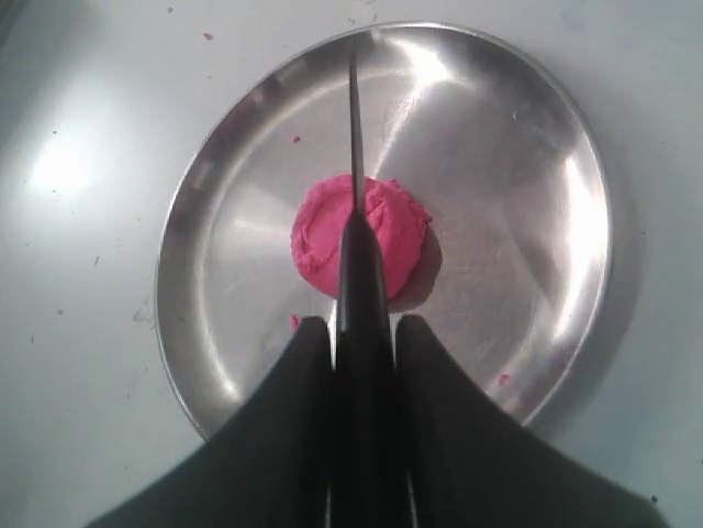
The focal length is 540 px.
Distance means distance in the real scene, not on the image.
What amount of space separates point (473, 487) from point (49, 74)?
58.8 centimetres

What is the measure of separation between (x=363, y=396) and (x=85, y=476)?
31.0cm

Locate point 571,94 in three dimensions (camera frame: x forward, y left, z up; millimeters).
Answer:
(295, -120, 79)

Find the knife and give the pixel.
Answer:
(359, 238)

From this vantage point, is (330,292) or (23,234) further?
(23,234)

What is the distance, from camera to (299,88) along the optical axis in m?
0.356

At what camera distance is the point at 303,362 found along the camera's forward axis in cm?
9.8

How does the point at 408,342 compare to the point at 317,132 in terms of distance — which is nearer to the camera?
the point at 408,342

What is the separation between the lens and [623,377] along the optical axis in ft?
0.770

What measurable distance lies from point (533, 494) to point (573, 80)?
282mm

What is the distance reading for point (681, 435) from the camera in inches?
8.63

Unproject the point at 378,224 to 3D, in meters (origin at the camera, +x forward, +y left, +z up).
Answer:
(0.264, -0.014, 0.007)

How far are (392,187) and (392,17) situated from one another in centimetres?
13.6

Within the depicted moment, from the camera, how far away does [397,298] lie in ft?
0.935

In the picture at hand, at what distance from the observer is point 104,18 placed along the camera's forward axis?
522 mm

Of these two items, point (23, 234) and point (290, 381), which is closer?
point (290, 381)

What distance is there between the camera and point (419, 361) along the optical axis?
96 millimetres

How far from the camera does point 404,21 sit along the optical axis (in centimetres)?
33.1

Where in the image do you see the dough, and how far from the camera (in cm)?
[395,238], 26.2 cm
